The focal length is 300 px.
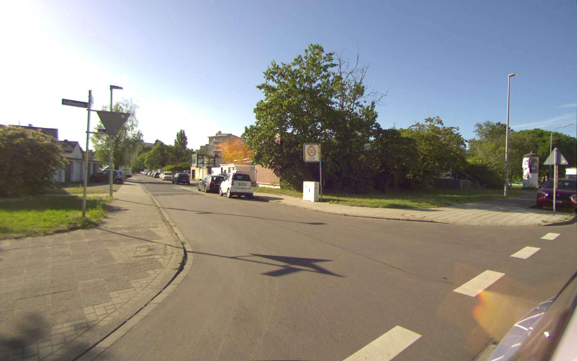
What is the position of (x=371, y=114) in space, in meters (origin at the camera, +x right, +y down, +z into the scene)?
(6.89, -4.74, 23.61)

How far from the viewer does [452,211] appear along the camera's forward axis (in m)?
12.2

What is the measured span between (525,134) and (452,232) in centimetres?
4265

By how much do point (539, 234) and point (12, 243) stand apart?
12542 millimetres

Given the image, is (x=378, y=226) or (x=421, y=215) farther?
(x=421, y=215)

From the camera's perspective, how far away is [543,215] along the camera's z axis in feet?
38.7

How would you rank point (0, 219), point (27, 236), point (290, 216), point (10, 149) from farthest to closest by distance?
point (10, 149) > point (290, 216) > point (0, 219) > point (27, 236)

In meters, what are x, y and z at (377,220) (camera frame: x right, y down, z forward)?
(3.16, 1.42, 10.18)

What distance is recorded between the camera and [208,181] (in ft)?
75.9

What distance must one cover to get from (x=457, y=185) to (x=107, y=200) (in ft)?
103

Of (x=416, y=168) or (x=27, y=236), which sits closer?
(x=27, y=236)

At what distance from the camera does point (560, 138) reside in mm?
42993

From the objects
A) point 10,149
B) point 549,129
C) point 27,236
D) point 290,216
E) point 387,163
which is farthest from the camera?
point 549,129

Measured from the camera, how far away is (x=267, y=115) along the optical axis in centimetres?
1975

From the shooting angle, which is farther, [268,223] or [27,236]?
[268,223]

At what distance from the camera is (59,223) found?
7125 mm

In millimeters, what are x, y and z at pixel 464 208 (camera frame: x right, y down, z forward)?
(7981, 1338, 13263)

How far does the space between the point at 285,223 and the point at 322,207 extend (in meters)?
4.86

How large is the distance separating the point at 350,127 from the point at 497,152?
2254 centimetres

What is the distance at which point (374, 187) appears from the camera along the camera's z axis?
23.4 m

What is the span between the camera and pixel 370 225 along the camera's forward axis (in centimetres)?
899

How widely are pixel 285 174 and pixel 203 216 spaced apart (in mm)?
12831

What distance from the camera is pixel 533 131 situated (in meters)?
46.5
